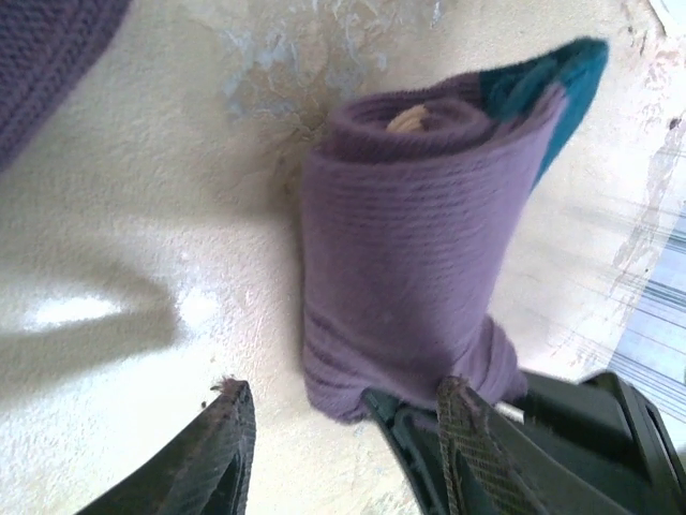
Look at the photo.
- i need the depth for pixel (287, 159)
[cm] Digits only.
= 10.4
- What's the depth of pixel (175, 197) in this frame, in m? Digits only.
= 0.089
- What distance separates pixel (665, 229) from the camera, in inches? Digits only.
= 18.7
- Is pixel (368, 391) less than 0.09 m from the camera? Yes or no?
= No.
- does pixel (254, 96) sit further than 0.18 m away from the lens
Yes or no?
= No.
